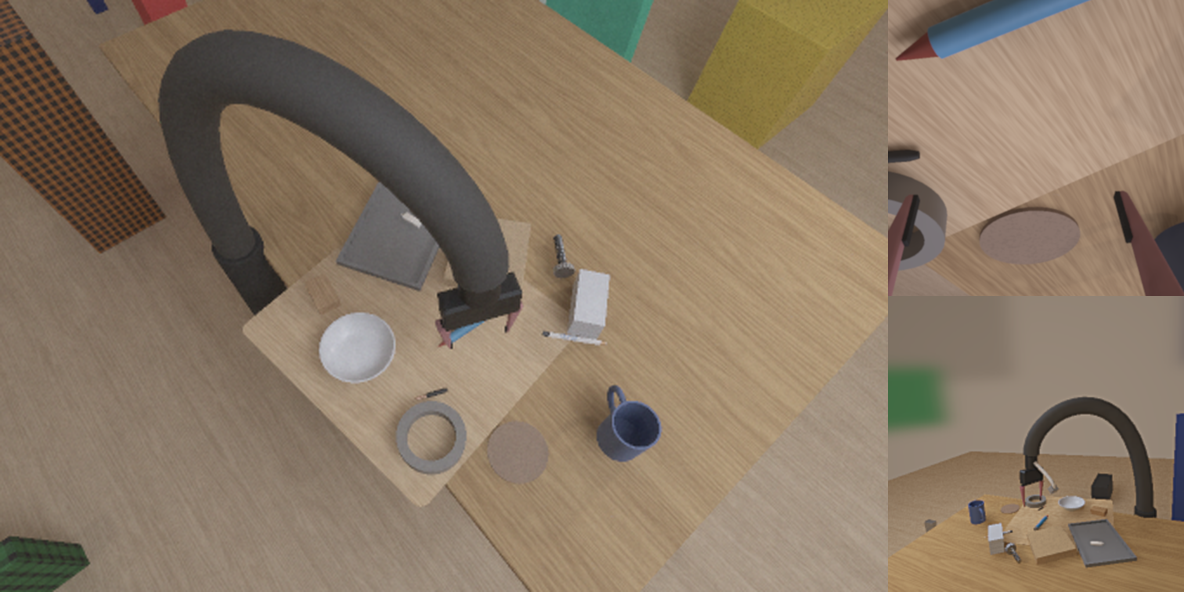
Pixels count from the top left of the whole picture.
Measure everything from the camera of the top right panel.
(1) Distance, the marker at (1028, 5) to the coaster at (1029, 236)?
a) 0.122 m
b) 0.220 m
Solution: b
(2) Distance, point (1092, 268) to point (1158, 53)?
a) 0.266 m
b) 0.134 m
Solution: a
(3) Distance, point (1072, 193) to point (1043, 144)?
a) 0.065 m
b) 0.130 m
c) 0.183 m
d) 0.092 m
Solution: a
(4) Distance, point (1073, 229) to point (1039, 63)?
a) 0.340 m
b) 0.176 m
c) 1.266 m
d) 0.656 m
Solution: b
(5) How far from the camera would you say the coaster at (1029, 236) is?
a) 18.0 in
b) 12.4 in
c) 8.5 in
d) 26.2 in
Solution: b
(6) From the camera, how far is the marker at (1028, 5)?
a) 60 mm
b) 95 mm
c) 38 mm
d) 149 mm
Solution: d
